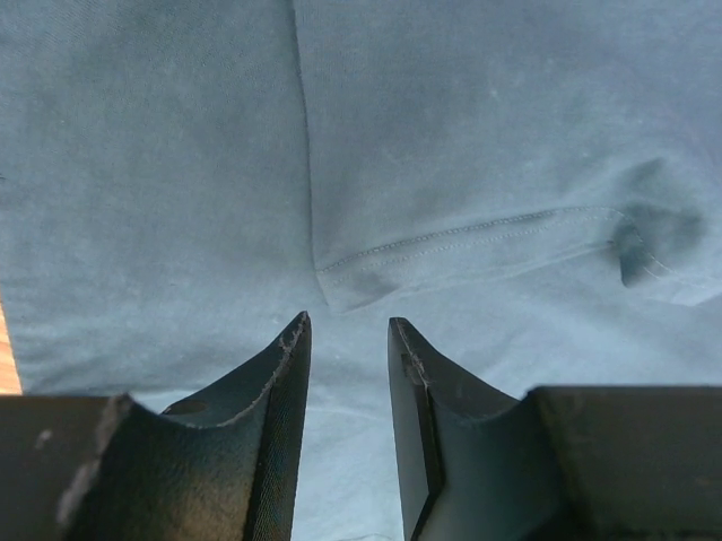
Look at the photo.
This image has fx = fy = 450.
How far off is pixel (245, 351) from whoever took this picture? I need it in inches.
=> 7
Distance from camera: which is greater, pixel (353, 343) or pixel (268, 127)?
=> pixel (353, 343)
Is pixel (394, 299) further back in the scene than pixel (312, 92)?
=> Yes
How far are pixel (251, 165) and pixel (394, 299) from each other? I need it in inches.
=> 3
